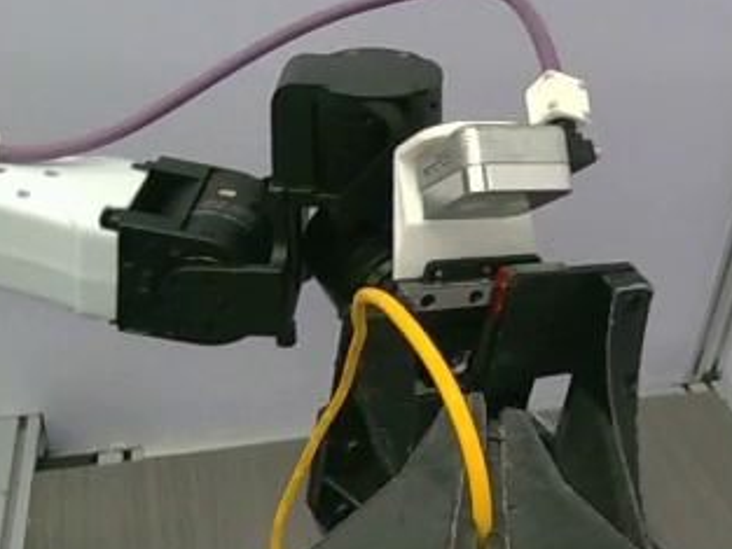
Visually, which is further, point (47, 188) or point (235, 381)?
point (235, 381)

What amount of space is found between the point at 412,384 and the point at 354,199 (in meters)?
0.101

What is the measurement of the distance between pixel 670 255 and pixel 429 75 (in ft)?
2.146

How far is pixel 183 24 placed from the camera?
745 mm

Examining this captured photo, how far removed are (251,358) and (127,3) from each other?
0.365 m

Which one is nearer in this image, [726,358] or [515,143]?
[515,143]

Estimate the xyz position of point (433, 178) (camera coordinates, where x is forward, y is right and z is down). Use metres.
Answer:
(0.318, 0.024, -0.033)

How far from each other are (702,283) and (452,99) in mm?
382

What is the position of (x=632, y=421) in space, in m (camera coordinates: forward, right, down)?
(0.350, 0.105, 0.058)

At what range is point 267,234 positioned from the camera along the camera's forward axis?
1.332ft

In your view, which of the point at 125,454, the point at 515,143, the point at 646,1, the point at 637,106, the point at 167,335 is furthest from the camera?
the point at 125,454

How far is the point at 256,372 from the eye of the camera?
3.113 feet

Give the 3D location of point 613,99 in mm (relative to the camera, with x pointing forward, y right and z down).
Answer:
(842, 232, -165)

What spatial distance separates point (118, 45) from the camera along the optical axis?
0.745 metres

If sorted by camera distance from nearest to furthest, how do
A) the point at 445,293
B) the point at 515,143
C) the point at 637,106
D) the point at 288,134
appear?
the point at 515,143 → the point at 445,293 → the point at 288,134 → the point at 637,106

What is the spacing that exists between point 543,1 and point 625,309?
504 mm

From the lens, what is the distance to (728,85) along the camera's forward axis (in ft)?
2.799

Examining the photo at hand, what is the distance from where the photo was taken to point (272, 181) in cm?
39.9

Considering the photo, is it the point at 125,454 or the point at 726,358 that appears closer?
the point at 125,454

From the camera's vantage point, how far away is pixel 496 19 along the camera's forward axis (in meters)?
0.782

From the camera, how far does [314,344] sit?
94.7 centimetres

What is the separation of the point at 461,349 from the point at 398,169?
74 mm

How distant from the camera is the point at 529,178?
11.87 inches
